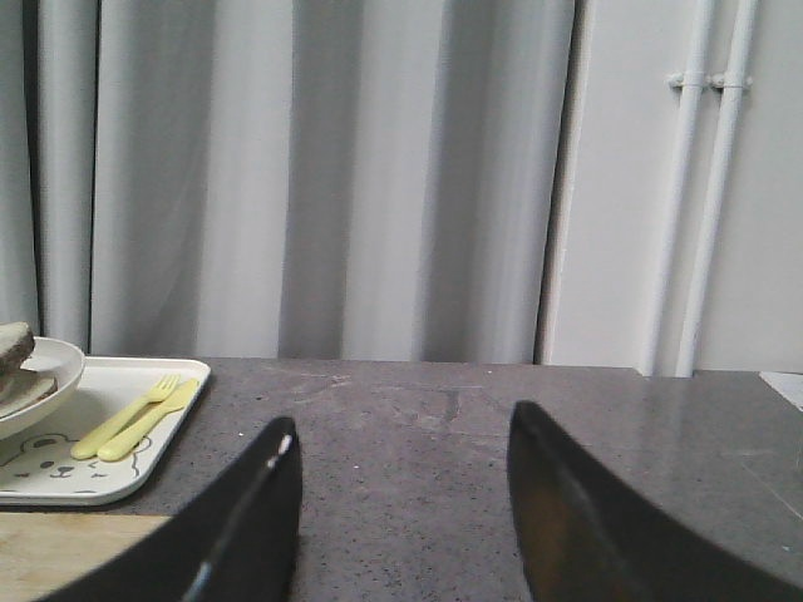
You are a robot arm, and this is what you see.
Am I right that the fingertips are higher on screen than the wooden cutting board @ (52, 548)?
yes
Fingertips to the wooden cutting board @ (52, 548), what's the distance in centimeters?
about 36.5 cm
